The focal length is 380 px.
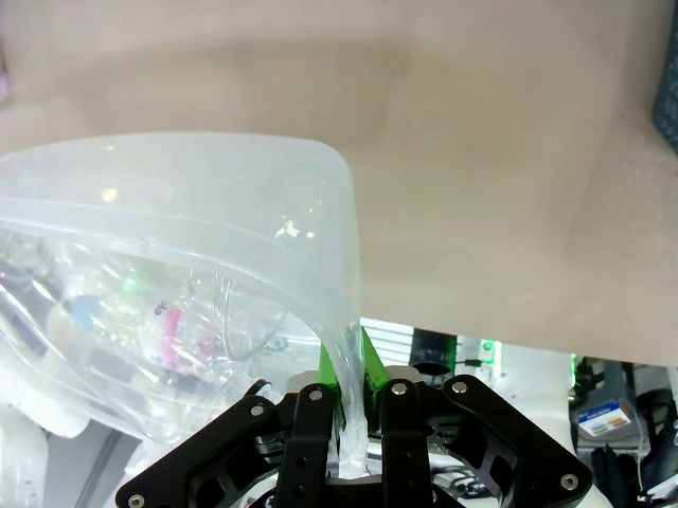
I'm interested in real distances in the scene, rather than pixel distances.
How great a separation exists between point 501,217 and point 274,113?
211mm

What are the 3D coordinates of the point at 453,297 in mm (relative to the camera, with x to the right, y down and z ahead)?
(120, 37, 391)

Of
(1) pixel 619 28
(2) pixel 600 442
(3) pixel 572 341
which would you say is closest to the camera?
(1) pixel 619 28

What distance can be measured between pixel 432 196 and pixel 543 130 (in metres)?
0.109

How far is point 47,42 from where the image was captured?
10.92 inches

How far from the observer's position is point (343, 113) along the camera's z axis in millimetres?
286

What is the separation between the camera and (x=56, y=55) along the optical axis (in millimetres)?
288

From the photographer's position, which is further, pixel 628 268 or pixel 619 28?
pixel 628 268

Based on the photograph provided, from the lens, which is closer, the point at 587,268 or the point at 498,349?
the point at 587,268

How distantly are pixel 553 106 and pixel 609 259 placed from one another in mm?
169

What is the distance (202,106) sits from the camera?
0.306 m

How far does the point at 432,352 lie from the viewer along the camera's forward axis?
599 mm

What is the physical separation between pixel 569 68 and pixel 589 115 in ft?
0.135

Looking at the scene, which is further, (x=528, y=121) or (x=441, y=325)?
(x=441, y=325)

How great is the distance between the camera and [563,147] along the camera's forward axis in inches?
10.04

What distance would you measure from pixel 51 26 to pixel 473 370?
0.762 m

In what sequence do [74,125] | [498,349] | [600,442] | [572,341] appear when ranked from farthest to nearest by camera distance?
[600,442] → [498,349] → [572,341] → [74,125]

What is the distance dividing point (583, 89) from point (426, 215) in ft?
0.565

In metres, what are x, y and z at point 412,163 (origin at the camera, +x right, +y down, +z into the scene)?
(0.059, -0.080, 0.301)

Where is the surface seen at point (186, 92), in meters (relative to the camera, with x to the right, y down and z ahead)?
(-0.135, -0.150, 0.299)

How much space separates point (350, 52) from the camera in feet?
0.822

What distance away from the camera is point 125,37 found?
268 mm

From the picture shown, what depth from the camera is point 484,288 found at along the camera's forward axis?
1.221 feet
